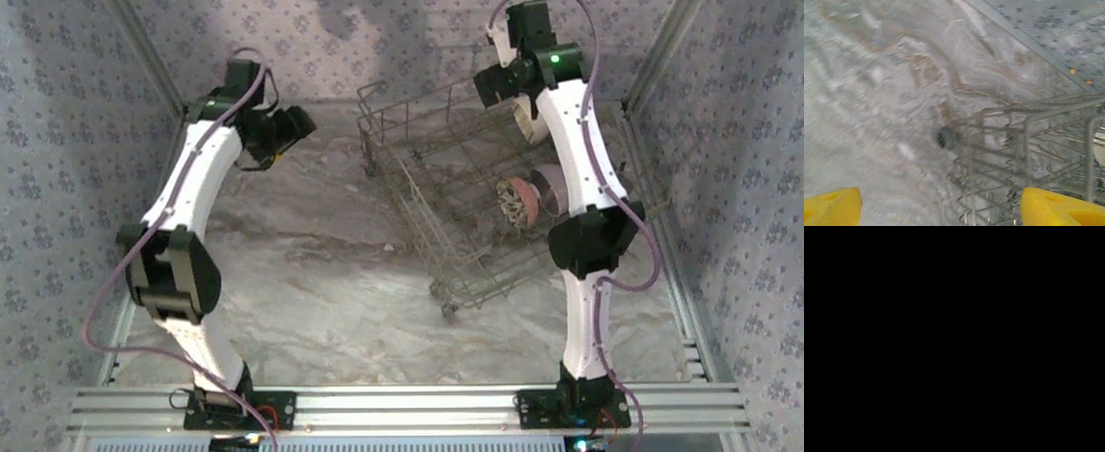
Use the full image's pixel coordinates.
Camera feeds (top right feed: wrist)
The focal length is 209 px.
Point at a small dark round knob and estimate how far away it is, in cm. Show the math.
Location: (948, 138)
Edge pixels: (937, 133), (957, 143)
Size in the image = sqrt((957 - 937)**2 + (143 - 133)**2) = 22 px
True size ~ 3.3 cm
Distance = focal length * true size / size in the image = 209 * 3.3 / 22 = 31.3 cm
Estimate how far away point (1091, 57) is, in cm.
44.9
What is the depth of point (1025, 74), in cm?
41.0
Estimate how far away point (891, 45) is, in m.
0.279
